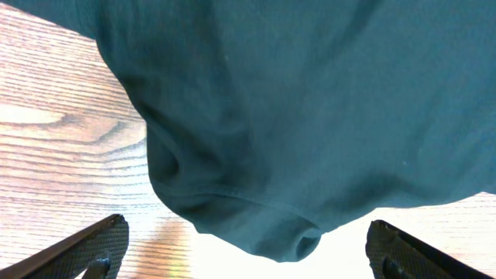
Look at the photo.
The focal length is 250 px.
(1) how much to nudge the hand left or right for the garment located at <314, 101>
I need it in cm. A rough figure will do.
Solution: 5 to the right
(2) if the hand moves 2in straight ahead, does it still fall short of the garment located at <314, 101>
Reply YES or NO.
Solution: YES
